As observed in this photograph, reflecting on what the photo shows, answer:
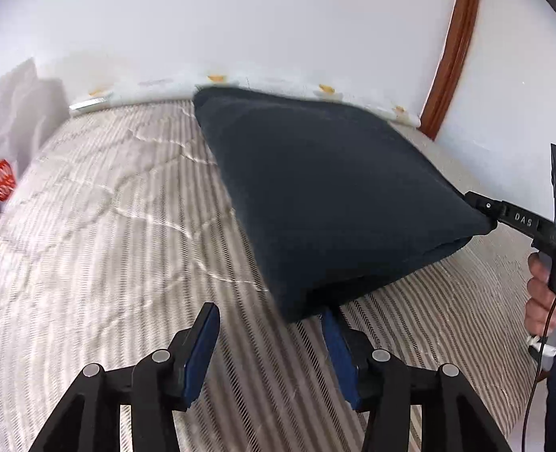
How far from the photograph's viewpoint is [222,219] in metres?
0.19

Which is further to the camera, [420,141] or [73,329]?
[420,141]

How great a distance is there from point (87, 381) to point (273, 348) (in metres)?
0.10

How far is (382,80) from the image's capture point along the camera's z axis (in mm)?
512

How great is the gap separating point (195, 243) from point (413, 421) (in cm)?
19.5

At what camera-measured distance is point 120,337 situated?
109mm

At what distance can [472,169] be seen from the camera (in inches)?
21.67

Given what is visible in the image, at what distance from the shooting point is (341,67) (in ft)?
1.53

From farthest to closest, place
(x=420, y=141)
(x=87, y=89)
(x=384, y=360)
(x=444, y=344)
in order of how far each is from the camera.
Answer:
(x=420, y=141), (x=87, y=89), (x=444, y=344), (x=384, y=360)

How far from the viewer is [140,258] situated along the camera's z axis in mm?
151

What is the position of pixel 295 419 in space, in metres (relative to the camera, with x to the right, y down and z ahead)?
(0.010, 0.099, 0.098)

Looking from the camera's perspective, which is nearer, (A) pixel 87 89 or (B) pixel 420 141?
(A) pixel 87 89

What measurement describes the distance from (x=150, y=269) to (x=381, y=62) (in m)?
0.65

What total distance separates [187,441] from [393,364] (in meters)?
0.10

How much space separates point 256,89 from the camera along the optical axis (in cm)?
43.2

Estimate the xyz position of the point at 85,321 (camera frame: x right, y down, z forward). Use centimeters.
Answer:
(-11.8, 5.7, 10.8)

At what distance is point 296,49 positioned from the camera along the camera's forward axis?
0.41 m

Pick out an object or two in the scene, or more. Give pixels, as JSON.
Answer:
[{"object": "dark navy garment", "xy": [335, 207]}]
